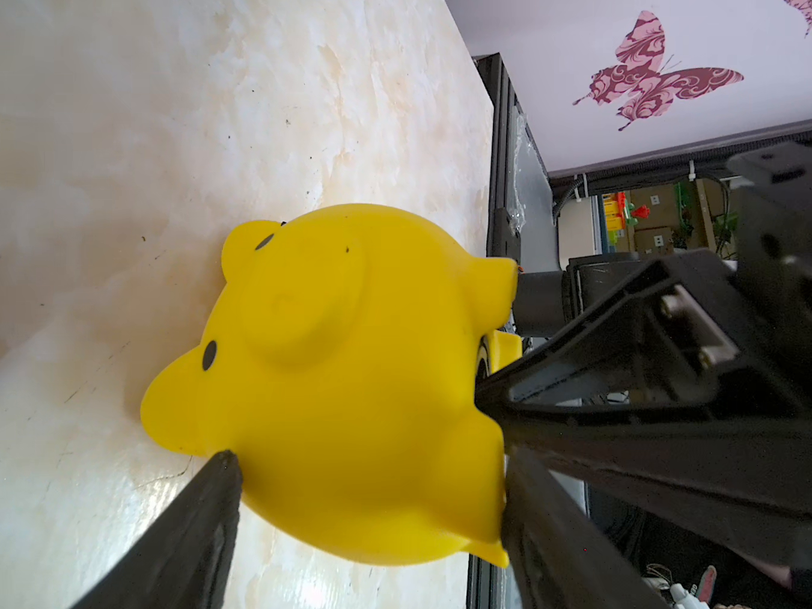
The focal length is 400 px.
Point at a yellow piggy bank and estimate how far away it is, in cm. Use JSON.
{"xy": [334, 339], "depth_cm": 10.3}
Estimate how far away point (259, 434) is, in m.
0.101
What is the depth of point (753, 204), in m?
0.107
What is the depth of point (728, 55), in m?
0.506
